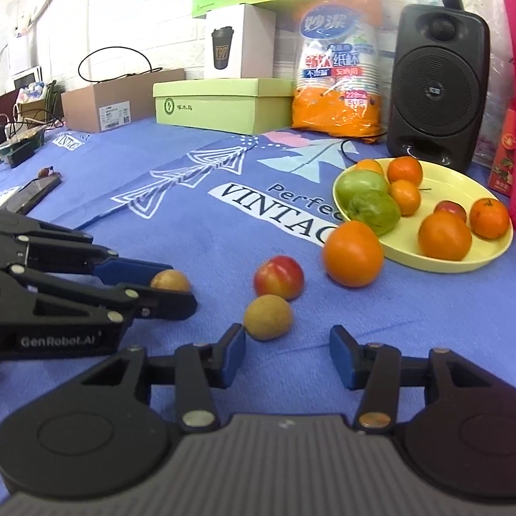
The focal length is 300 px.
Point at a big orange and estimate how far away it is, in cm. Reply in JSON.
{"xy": [353, 254], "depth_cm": 18.7}
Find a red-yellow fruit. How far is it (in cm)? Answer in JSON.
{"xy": [278, 278], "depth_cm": 18.1}
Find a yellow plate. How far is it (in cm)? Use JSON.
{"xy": [482, 253], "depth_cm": 21.8}
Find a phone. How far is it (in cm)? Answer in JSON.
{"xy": [34, 189], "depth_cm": 31.1}
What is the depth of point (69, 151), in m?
0.461
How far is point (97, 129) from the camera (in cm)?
53.4
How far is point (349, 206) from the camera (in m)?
0.248
